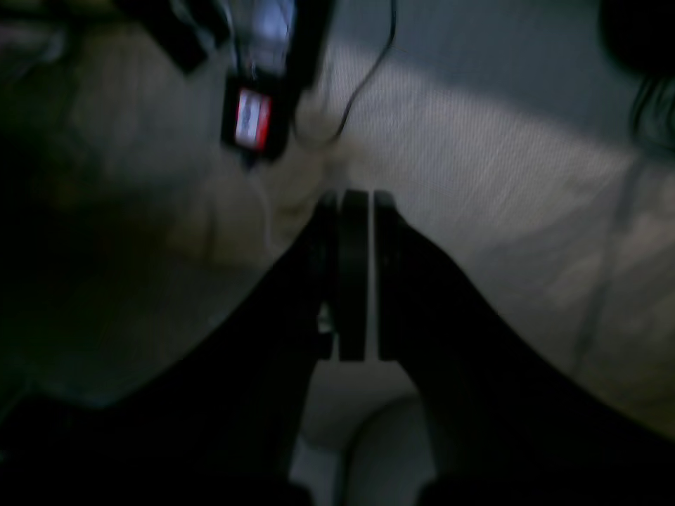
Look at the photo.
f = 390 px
Operator: Checking: how far is pixel (x=658, y=247) from my camera right now?
1. 31.7 centimeters
2. 64.7 centimeters
3. 15.5 centimeters
Robot: 3
Operator: What distance separates pixel (x=214, y=83) from the camera?
1. 9.3 centimeters
2. 14.7 centimeters
Robot: 2
Operator: Out of pixel (x=583, y=223) and pixel (x=477, y=53), which one is the farther away?
1. pixel (x=583, y=223)
2. pixel (x=477, y=53)
Robot: 1
Operator: Can you tell how far pixel (x=502, y=155) is from the camera?
1. 8.1 centimeters
2. 14.6 centimeters
Robot: 2
Operator: Estimate the camera's range to pixel (x=367, y=136).
1. 43.5 centimeters
2. 25.5 centimeters
3. 74.2 centimeters
4. 14.9 centimeters
Robot: 4
Operator: At what distance from the camera does pixel (x=488, y=76) appear?
1. 13.3 centimeters
2. 6.4 centimeters
3. 1.5 centimeters
4. 3.1 centimeters
Robot: 1
Operator: If you measured straight from pixel (x=658, y=247) to pixel (x=367, y=136) with a ruler, what would you get?
1. 9.2 centimeters
2. 13.3 centimeters
3. 19.2 centimeters
4. 27.9 centimeters
Robot: 2
